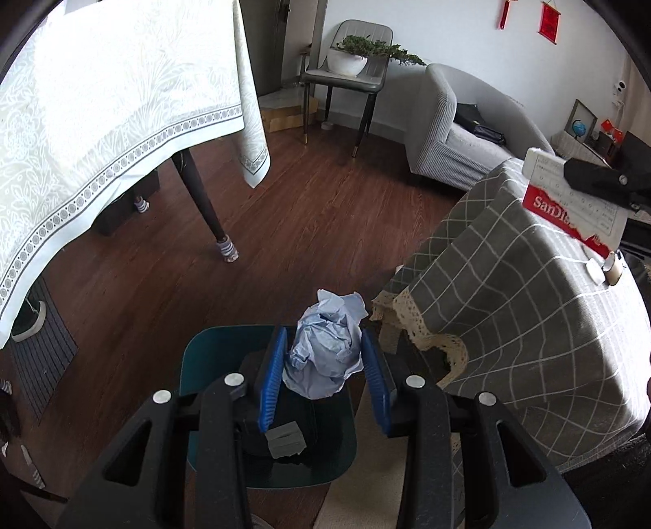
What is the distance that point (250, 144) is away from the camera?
0.441 metres

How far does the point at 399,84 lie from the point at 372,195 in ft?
2.944

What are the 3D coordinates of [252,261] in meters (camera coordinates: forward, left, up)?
(0.755, 0.221, 0.024)

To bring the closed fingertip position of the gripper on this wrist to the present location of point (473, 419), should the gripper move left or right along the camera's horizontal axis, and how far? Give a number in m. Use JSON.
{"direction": "right", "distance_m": 0.047}

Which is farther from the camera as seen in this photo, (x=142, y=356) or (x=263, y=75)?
(x=263, y=75)

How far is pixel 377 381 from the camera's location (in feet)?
0.272

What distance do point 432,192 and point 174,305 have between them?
123.6 cm

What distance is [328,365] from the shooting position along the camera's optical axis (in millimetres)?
111

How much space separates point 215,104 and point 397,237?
0.758m

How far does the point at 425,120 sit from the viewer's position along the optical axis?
89.2 centimetres

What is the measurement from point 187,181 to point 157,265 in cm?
37.4

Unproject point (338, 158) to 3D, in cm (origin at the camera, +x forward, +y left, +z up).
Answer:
(124.4, -8.2, 59.3)

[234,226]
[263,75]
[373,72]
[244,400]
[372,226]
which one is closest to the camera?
[244,400]

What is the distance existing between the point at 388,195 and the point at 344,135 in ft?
2.259

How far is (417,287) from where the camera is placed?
0.320 metres

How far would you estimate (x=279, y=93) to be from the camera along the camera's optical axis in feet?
6.986

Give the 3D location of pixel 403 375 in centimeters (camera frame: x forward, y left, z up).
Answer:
(8.0, -2.8, -3.7)

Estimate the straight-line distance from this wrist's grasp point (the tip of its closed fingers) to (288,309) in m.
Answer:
0.554

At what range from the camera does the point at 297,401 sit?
510mm

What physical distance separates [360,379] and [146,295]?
664mm

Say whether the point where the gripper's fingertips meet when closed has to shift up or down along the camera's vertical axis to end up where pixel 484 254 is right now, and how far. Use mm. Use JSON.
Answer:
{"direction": "up", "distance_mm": 51}

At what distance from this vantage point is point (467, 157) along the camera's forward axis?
89.3 cm

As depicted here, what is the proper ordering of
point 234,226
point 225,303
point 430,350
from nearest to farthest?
point 430,350
point 225,303
point 234,226

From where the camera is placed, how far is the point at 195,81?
26.3 centimetres

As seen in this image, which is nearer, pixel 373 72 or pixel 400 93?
pixel 373 72

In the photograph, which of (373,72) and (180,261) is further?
(373,72)

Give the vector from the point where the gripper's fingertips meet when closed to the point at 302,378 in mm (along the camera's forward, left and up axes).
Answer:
(-17, 10, -18)
